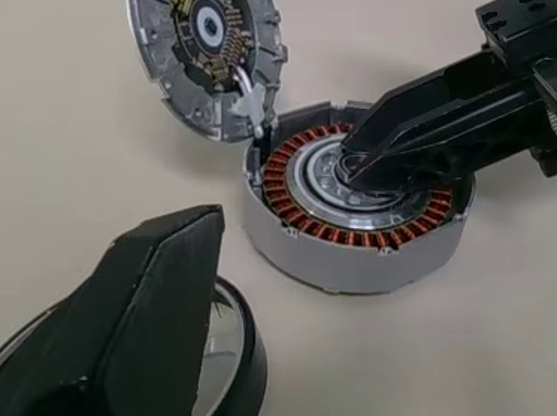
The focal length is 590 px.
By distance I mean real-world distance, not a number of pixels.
For the log: distance between the spot at [524, 349] and the spot at [44, 292]?

0.160m or so.

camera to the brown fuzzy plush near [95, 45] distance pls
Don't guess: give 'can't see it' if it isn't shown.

can't see it

How much distance separates the camera from the round grey metal lid near [206, 23]? Don't guess: give 'can't see it' if it isn't shown.

That's 0.212m.

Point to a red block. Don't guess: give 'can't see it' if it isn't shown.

can't see it

